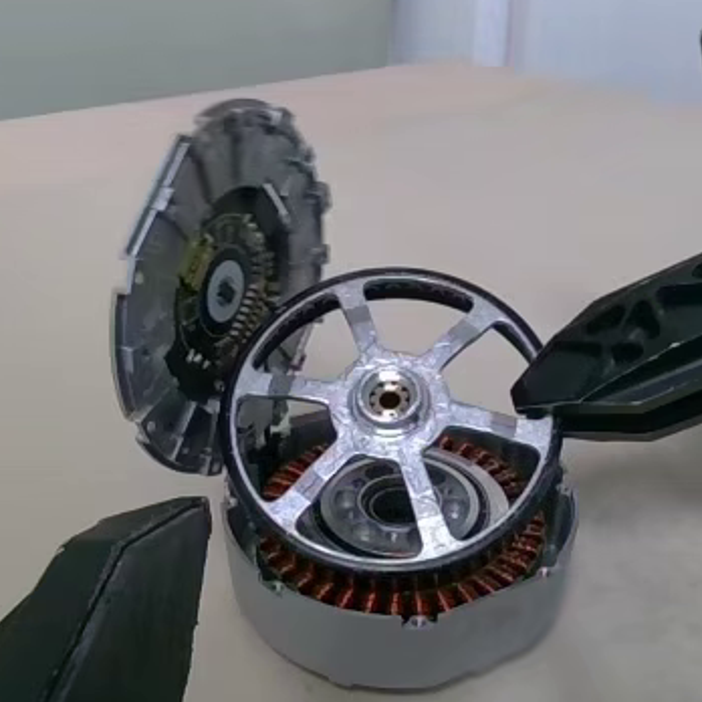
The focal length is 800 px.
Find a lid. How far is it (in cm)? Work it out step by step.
Pixel: (226, 241)
Endpoints: (140, 440), (290, 113)
Apparent span = √((290 − 140)² + (440 − 113)²) = 360 px
Real span ≈ 7.6 cm
Depth = focal length × real span ÷ apparent span = 800 × 7.6 ÷ 360 = 16.9 cm
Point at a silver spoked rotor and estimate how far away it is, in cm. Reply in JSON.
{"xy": [392, 406], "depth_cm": 17.8}
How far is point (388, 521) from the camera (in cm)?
17.4
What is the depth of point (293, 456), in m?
0.194
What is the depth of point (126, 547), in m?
0.079
